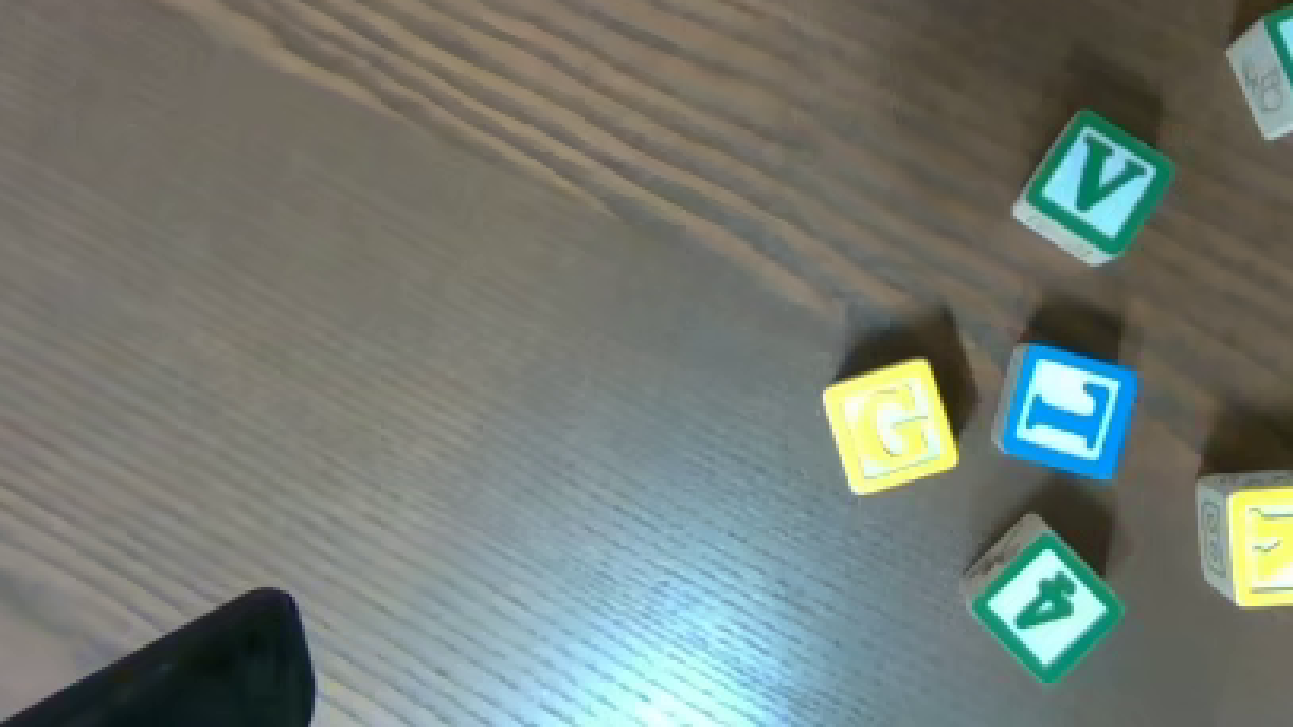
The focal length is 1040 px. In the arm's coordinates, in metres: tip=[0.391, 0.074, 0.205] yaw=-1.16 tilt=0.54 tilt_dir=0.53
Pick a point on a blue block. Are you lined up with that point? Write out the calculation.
Blue block: at (1065, 404)
Going straight down, the gripper lands at: (837, 468)
Gap right in the image ≈ 0.060 m
Gap up in the image ≈ 0.018 m
Image right, in the arm's axes = (cos(yaw), sin(yaw)) = (cos(-1.16), sin(-1.16)) = (0.399, -0.917)
Image up, in the arm's axes = (-sin(yaw), cos(yaw)) = (0.917, 0.399)
Move = gap right × image right + gap up × image up = 0.060 × (0.399, -0.917) + 0.018 × (0.917, 0.399) = (0.040, -0.048) m
Goal = tip + move = (0.391, 0.074) + (0.040, -0.048) = (0.431, 0.026) m
Distance to move = √(0.040² + (-0.048)²) = 0.062 m
Lined up (within 0.02 m)? 0.062 ≥ 0.02, so no
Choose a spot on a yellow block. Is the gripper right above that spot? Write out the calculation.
Yellow block: at (884, 404)
Going straight down, the gripper lands at: (837, 468)
Gap right in the image ≈ 0.013 m
Gap up in the image ≈ 0.017 m
Image right, in the arm's axes = (cos(yaw), sin(yaw)) = (cos(-1.16), sin(-1.16)) = (0.399, -0.917)
Image up, in the arm's axes = (-sin(yaw), cos(yaw)) = (0.917, 0.399)
Move = gap right × image right + gap up × image up = 0.013 × (0.399, -0.917) + 0.017 × (0.917, 0.399) = (0.021, -0.005) m
Goal = tip + move = (0.391, 0.074) + (0.021, -0.005) = (0.412, 0.069) m
Distance to move = √(0.021² + (-0.005)²) = 0.022 m
Lined up (within 0.02 m)? 0.022 ≥ 0.02, so no
